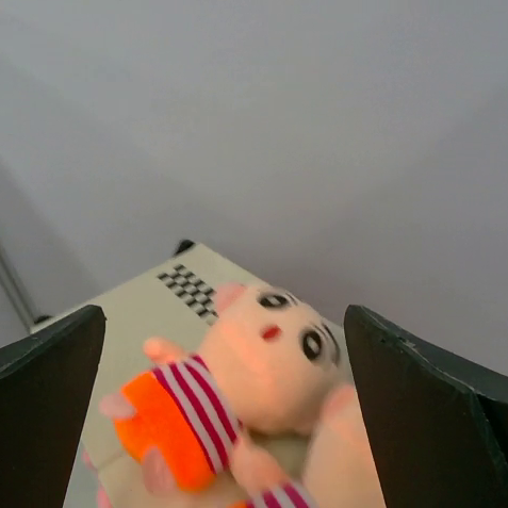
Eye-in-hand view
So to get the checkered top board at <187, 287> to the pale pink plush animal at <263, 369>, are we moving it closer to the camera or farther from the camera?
closer

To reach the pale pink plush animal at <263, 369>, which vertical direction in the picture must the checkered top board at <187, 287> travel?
down

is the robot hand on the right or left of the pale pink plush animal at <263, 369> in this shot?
left

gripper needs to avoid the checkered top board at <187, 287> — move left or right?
right

